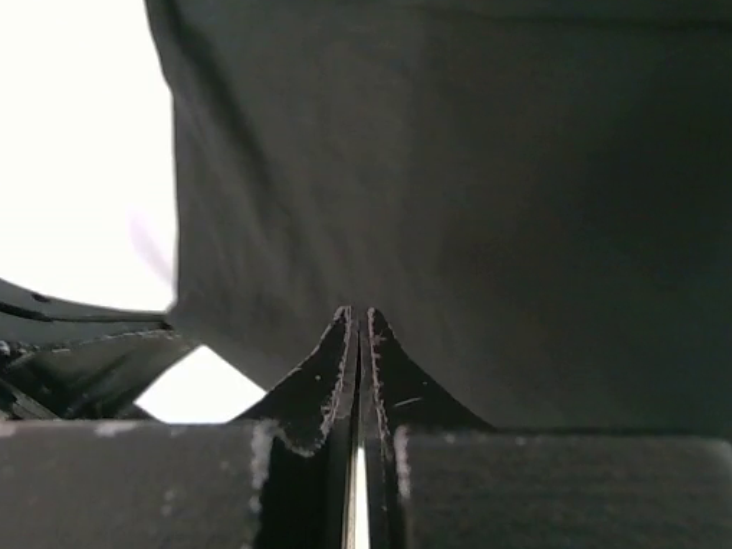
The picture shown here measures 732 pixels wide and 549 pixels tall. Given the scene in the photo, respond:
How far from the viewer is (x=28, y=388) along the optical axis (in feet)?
0.810

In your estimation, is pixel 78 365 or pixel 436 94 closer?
pixel 436 94

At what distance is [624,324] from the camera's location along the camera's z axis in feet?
0.551

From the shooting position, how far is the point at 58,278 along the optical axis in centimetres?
40.8

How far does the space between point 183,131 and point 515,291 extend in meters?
0.179

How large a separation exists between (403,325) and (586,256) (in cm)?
7.8

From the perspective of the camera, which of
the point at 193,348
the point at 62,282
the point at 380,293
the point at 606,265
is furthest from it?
the point at 62,282

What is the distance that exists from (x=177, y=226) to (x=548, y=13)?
0.215m

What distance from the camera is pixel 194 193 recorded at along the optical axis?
28.1cm

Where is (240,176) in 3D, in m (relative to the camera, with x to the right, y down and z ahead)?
(-0.057, -0.045, 0.255)

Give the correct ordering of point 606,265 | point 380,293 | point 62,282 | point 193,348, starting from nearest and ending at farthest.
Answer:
1. point 606,265
2. point 380,293
3. point 193,348
4. point 62,282

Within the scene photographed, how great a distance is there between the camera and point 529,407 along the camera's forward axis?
19.7 cm

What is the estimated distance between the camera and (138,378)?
286mm

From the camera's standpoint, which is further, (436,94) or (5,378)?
(5,378)

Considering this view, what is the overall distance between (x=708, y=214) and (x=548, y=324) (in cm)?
5.7

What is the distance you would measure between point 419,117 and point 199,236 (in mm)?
148

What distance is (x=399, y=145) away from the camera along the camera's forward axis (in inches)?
7.84

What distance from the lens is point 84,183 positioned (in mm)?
346

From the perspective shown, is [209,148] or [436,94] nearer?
[436,94]

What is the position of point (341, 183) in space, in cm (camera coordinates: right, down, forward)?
(-1.0, -3.6, 22.1)

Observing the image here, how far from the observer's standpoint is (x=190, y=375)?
331mm

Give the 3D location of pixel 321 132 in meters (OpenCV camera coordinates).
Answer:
(-0.017, -0.055, 0.220)

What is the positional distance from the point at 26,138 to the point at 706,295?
0.409 meters
